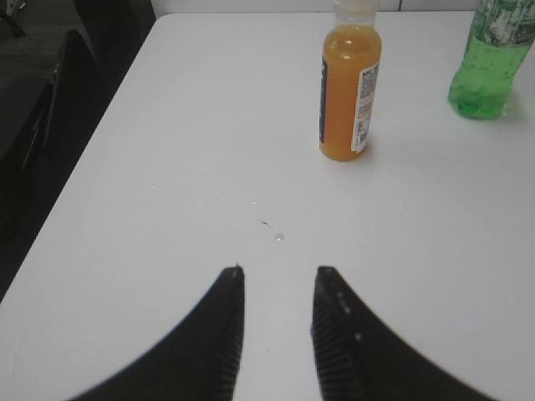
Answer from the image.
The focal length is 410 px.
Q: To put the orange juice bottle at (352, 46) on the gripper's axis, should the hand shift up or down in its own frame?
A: Up
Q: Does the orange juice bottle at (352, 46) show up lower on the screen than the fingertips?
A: No
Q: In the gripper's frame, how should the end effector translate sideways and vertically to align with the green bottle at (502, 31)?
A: Right 0.214 m, then up 0.075 m
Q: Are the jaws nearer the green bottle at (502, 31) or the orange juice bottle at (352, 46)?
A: The orange juice bottle
